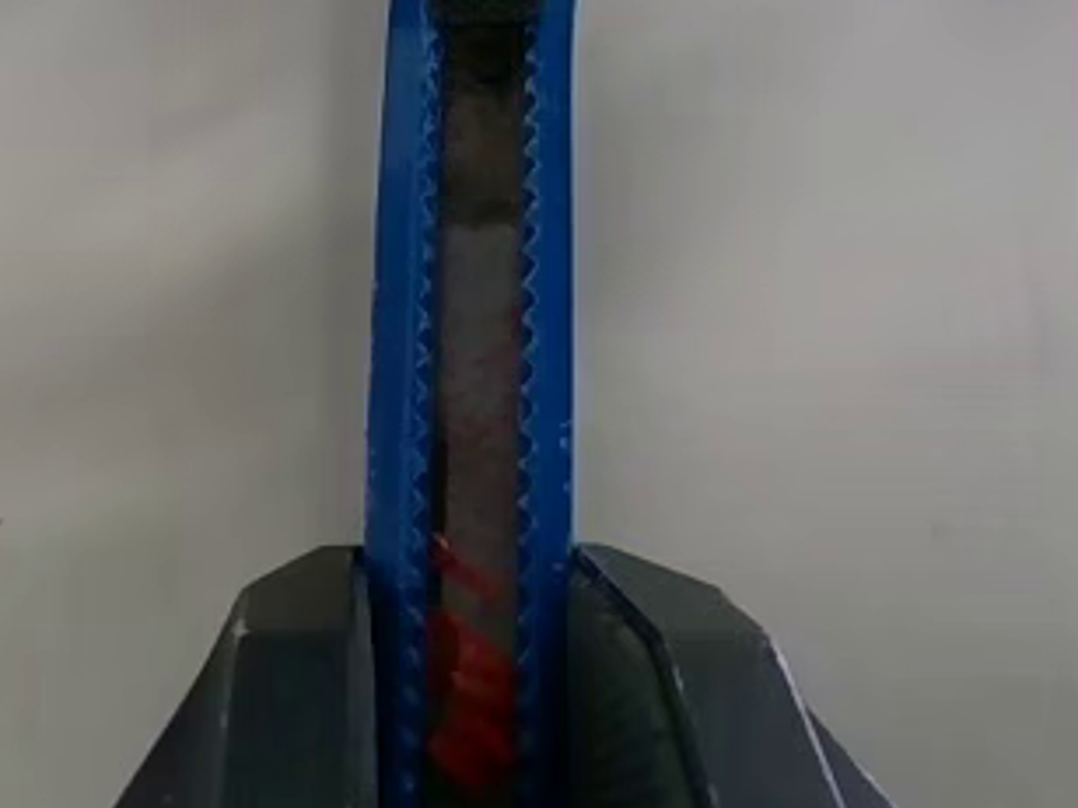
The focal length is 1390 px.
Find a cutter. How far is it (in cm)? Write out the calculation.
Position in the image: (474, 365)
Endpoints: (370, 402), (573, 405)
Size in pixels = √((573 − 370)² + (405 − 402)²) = 203 px
True size ≈ 1.4 cm
Depth = focal length × true size ÷ size in pixels = 1390 × 1.4 ÷ 203 = 9.6 cm
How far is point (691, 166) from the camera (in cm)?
12.2
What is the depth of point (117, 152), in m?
0.121
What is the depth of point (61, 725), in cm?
10.4
